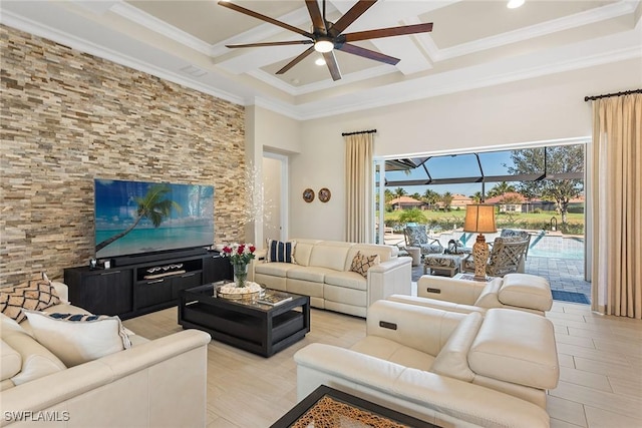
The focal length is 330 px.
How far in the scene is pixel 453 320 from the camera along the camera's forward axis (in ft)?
7.05

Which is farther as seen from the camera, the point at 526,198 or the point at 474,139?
the point at 526,198

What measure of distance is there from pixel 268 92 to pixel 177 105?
1.55 meters

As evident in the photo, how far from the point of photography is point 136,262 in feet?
13.7

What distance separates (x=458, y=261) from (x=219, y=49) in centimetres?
524

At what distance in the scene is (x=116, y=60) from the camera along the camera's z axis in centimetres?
427

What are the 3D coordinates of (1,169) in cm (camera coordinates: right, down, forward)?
(-327, -45, 335)

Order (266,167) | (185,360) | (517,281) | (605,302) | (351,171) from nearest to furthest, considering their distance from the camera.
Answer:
(185,360) → (517,281) → (605,302) → (351,171) → (266,167)

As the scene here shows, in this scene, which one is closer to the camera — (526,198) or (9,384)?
(9,384)

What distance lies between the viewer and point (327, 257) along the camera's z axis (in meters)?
4.93

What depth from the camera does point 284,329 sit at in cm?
325

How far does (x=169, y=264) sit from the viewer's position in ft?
14.9

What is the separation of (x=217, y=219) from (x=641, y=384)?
543 centimetres

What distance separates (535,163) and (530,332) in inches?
267

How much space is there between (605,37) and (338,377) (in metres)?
4.75

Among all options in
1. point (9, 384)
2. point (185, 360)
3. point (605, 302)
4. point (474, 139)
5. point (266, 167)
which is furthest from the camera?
point (266, 167)

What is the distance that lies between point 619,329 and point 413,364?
10.6 ft

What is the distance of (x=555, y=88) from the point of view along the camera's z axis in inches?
176

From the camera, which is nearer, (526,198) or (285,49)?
(285,49)

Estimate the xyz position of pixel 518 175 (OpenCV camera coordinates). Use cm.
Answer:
(433, -84, 721)

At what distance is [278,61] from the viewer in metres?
4.80

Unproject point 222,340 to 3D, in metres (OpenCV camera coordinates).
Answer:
(-0.99, 1.27, 3.30)

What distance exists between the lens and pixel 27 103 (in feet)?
11.6
